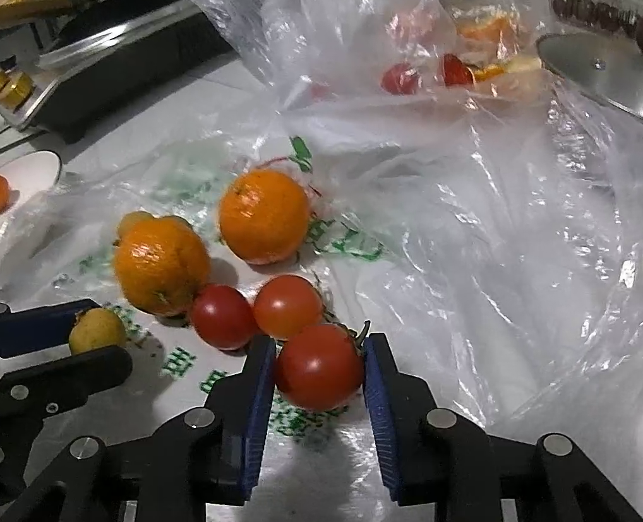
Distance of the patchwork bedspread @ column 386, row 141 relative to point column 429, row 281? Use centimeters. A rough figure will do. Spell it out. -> patchwork bedspread not visible
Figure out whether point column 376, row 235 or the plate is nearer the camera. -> point column 376, row 235
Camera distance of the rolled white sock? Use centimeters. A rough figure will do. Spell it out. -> no rolled white sock visible
